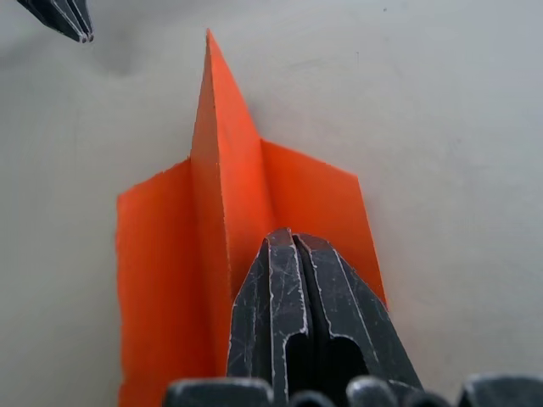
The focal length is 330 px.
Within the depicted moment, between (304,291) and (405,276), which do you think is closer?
(304,291)

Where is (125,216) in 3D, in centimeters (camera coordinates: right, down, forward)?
(-5.6, 0.6, 12.7)

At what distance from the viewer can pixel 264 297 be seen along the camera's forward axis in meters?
0.07

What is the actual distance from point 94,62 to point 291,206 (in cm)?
13.9

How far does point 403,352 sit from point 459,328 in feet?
0.21

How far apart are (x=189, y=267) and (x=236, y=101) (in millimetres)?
70

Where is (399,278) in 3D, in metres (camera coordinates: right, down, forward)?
(0.043, 0.026, 0.113)

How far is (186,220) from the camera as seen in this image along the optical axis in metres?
0.12

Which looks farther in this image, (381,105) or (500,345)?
(381,105)

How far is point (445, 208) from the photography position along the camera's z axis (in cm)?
12.7

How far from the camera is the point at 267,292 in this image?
0.213 ft

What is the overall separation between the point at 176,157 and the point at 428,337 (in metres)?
0.12

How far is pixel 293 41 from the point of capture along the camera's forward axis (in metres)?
0.18

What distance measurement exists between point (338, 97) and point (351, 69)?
0.02m

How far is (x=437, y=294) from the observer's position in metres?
0.11

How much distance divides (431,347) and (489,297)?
2.7 centimetres

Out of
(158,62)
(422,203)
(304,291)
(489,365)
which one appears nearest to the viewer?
(304,291)

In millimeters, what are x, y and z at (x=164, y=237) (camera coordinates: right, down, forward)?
(-38, 13, 118)

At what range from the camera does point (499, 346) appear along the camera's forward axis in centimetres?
10.3

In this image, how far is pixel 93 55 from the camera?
0.18m

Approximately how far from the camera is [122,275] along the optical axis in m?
0.12

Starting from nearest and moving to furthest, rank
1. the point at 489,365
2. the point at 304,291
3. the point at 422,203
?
1. the point at 304,291
2. the point at 489,365
3. the point at 422,203
